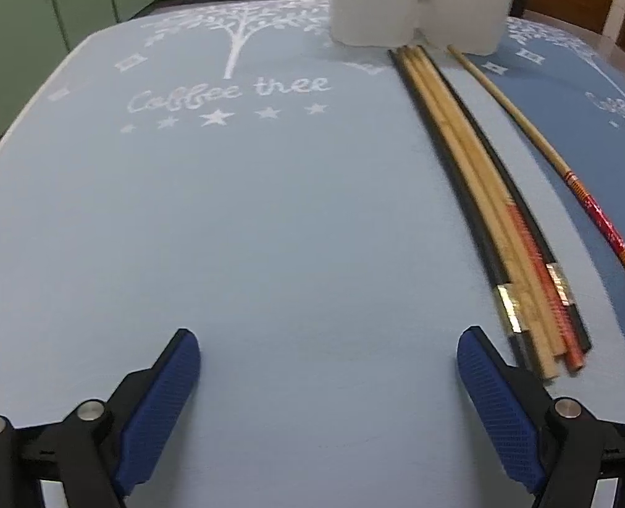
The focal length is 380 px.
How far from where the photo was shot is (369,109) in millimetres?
205

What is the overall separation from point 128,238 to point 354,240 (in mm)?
98

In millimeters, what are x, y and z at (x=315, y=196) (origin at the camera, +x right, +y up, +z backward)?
(1, 25, -166)

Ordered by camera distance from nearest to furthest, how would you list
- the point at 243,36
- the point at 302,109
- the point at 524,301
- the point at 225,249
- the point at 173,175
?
the point at 524,301
the point at 225,249
the point at 173,175
the point at 302,109
the point at 243,36

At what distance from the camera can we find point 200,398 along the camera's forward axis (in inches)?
4.54

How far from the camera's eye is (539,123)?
0.666 feet

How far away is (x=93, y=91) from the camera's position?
23.1 cm

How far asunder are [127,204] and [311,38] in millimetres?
196

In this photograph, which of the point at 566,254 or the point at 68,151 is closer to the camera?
the point at 566,254

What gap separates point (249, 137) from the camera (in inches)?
7.48

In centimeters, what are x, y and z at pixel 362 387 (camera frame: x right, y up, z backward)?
(1.6, -4.4, -11.8)

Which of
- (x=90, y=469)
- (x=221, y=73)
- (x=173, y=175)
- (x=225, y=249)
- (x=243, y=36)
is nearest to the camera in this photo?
(x=90, y=469)

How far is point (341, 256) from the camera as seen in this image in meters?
0.148

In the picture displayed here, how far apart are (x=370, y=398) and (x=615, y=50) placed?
295.6 centimetres

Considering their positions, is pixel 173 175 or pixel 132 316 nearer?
pixel 132 316

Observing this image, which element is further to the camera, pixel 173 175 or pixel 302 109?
pixel 302 109

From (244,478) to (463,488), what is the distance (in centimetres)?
6.8

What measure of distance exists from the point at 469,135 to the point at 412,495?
0.173m

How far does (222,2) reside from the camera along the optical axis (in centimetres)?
179.9

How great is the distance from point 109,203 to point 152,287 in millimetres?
58

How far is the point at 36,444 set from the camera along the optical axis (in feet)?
0.200

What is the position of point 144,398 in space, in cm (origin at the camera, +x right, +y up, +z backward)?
(-4.1, -3.6, -8.1)

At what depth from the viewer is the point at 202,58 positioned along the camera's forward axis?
0.248 m
